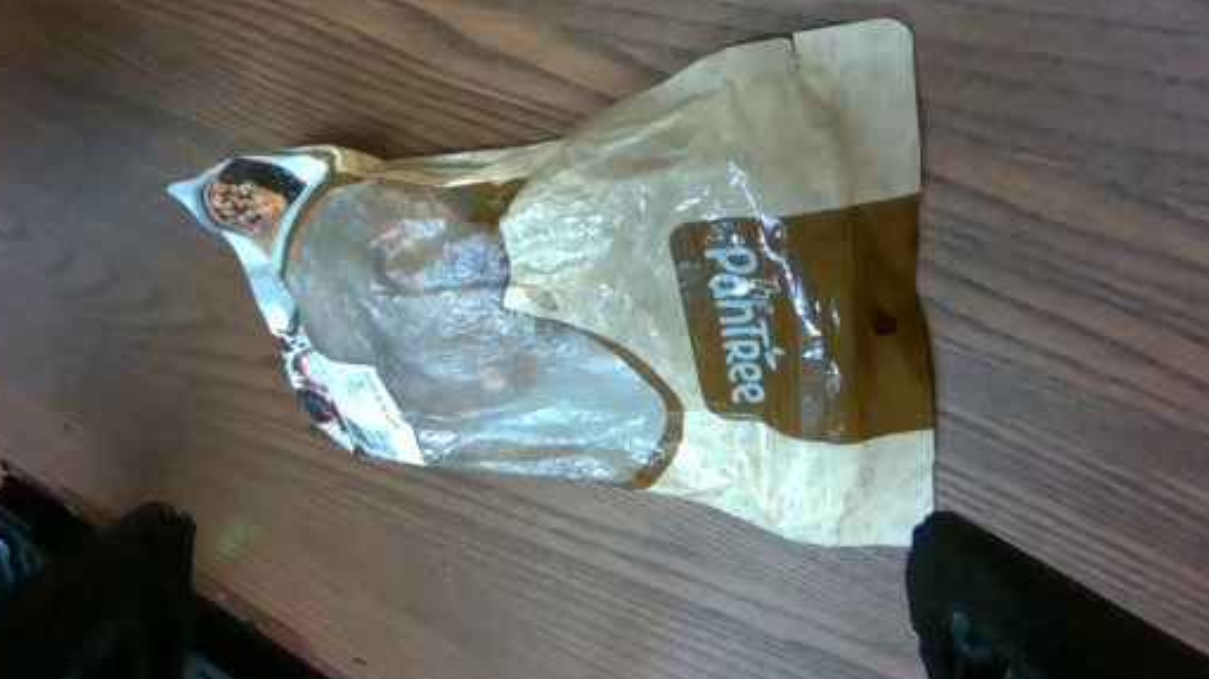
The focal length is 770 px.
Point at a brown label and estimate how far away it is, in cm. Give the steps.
Pixel: (798, 282)
Opposite edges: (691, 342), (921, 314)
Apparent size = √((921 − 691)² + (342 − 314)²) = 232 px
Actual size ≈ 6.2 cm
Distance from the camera = focal length × actual size / apparent size = 770 × 6.2 / 232 = 20.6 cm
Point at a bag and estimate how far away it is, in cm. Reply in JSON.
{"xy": [604, 306], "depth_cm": 21.4}
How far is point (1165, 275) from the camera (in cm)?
18.0
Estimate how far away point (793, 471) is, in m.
0.227
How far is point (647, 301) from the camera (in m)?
0.213
